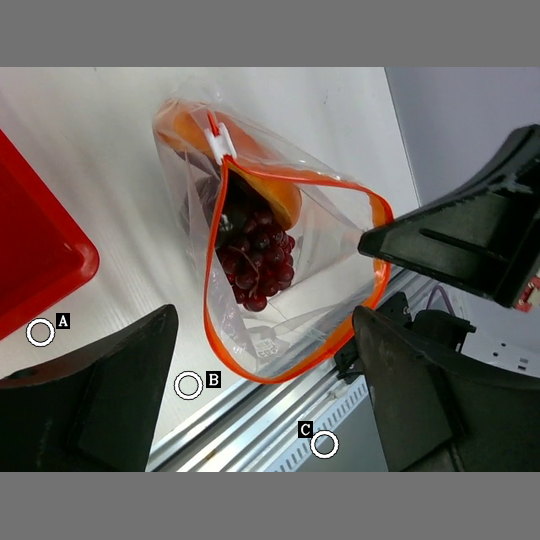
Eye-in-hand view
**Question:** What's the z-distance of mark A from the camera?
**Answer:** About 29.4 centimeters.

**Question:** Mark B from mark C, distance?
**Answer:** About 25.6 centimeters.

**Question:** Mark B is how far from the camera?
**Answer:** About 37.7 centimeters.

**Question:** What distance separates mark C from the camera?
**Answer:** About 50.3 centimeters.

